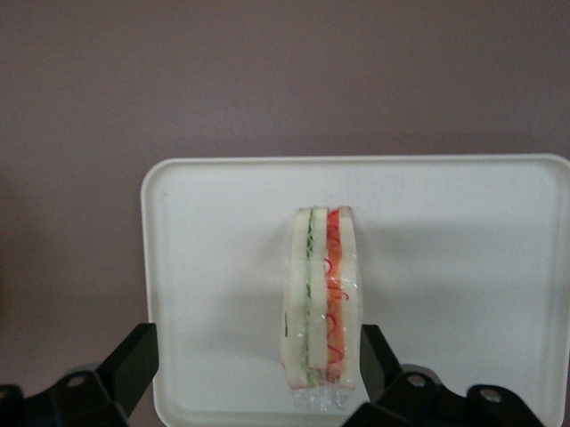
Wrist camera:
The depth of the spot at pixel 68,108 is 32 cm.
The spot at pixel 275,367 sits 33 cm from the camera.
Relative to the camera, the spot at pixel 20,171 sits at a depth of 33 cm.
